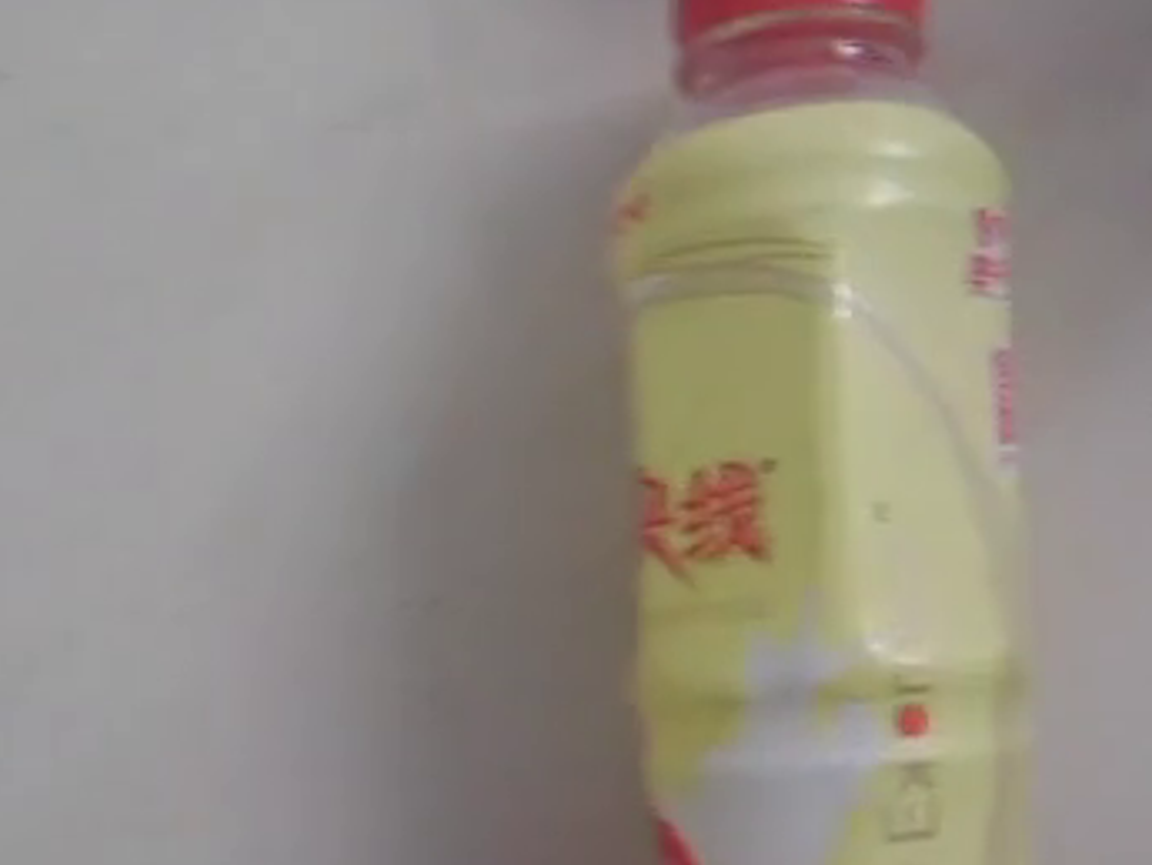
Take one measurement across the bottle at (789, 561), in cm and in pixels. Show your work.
Real size ≈ 5.8 cm
Edge pixels: (638, 572), (1021, 545)
Size in pixels = √((1021 - 638)² + (572 - 545)²) = 384 px
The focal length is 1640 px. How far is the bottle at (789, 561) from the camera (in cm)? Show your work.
Depth = focal length · real size / size in pixels = 1640 · 5.8 / 384 = 24.8 cm
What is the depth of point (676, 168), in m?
0.25
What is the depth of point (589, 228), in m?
0.30
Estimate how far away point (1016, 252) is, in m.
0.30
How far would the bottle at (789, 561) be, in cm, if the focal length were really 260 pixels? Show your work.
Depth = focal length · real size / size in pixels = 260 · 5.8 / 384 = 3.9 cm
